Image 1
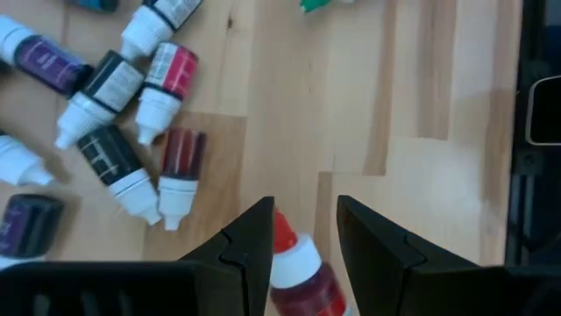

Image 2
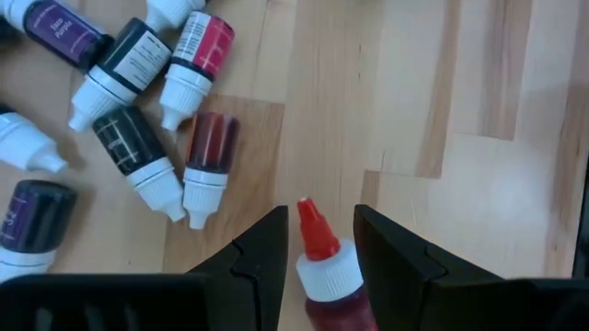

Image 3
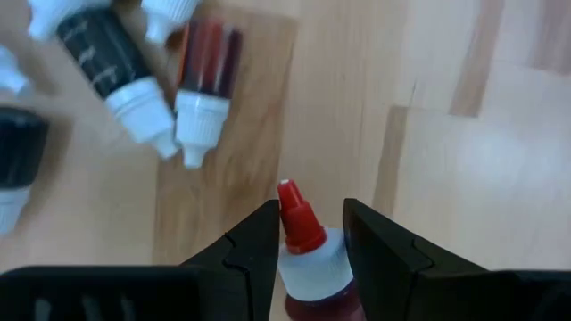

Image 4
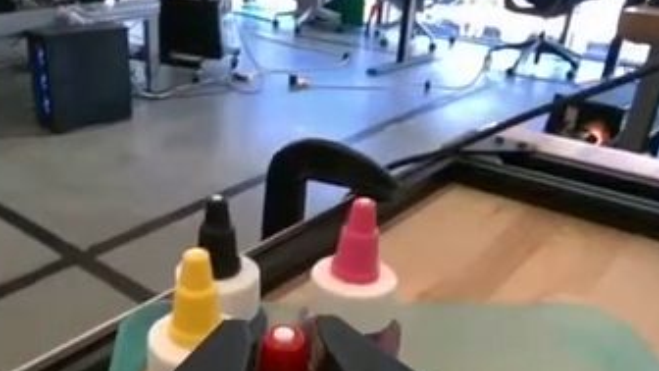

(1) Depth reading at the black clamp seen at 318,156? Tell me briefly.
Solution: Around 47.3 cm.
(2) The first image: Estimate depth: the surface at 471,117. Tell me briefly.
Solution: Approximately 18.7 cm.
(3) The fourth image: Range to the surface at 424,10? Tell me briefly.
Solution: 488.3 cm.
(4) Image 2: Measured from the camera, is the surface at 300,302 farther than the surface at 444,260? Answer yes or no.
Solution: Yes
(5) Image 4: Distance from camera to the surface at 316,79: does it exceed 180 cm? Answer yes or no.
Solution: Yes
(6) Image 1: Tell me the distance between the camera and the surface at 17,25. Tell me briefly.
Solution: Roughly 11.7 cm.
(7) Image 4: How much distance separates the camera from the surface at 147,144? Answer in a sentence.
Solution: It's 295.6 cm away.
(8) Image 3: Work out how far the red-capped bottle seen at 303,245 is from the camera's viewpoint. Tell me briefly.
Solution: Looks like 10.2 cm.
